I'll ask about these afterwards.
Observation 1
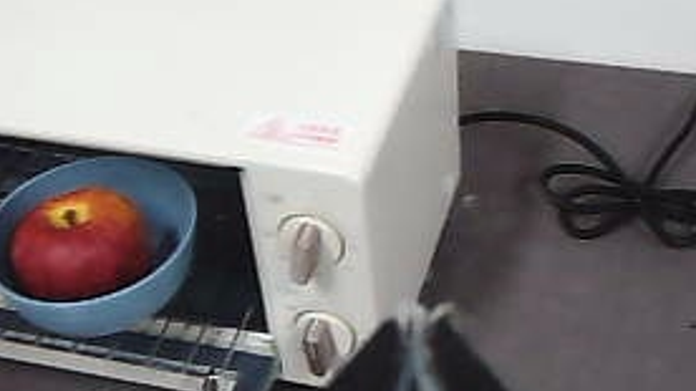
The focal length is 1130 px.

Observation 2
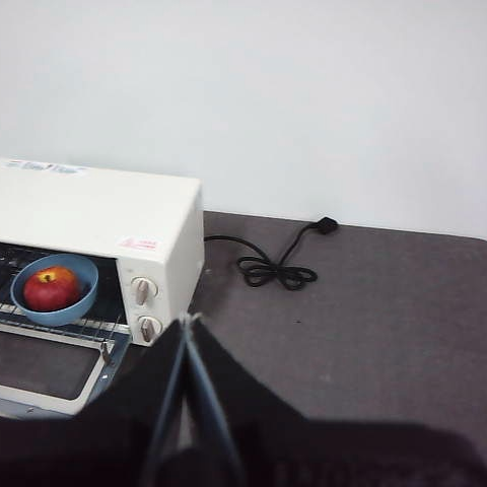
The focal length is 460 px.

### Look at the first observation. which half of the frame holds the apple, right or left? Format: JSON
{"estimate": "left"}

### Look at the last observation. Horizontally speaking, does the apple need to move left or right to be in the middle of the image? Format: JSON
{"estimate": "right"}

